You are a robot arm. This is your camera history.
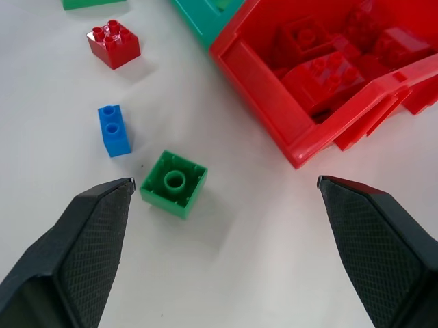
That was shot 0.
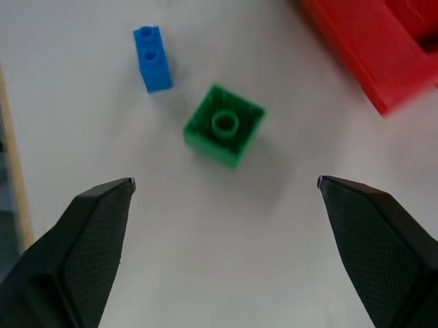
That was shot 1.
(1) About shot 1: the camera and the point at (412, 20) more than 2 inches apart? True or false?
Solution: true
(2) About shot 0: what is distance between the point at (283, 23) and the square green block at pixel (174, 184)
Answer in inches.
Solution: approximately 6 inches
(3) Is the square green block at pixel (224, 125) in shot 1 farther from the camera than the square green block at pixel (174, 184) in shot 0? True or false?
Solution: false
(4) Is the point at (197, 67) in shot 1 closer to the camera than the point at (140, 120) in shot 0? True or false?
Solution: true
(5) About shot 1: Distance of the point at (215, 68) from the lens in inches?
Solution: approximately 7 inches
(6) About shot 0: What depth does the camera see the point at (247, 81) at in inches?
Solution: approximately 8 inches
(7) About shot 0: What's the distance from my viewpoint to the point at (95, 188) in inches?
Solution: approximately 3 inches
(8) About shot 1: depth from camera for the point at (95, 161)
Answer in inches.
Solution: approximately 6 inches
